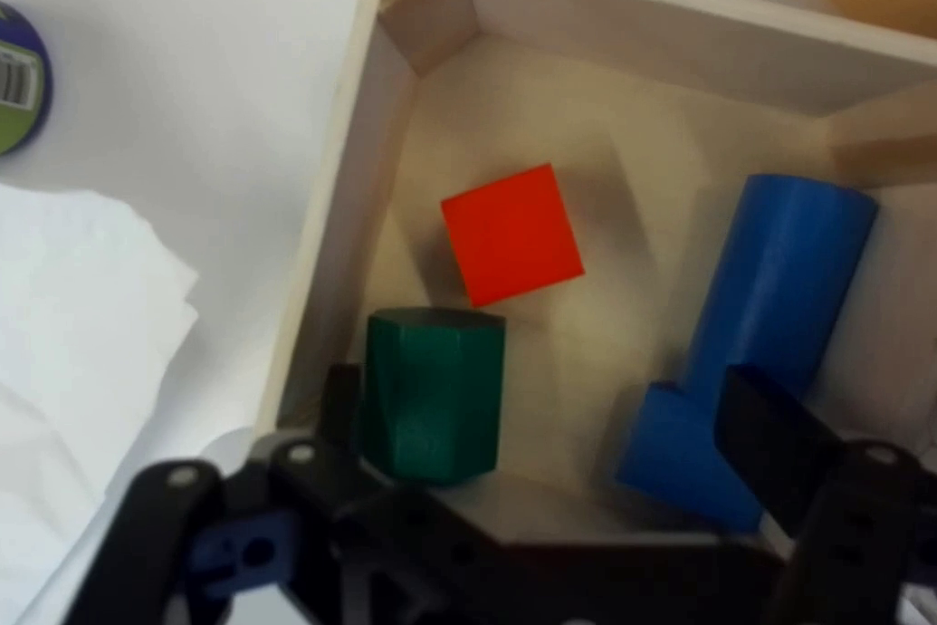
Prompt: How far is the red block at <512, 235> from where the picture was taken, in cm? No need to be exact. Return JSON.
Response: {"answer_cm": 18}

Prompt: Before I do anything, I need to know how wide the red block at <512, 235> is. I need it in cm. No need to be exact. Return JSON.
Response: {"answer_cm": 3}

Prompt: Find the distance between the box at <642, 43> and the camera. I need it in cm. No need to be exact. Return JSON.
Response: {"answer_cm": 17}

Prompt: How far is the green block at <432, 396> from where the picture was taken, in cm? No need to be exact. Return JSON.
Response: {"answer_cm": 17}

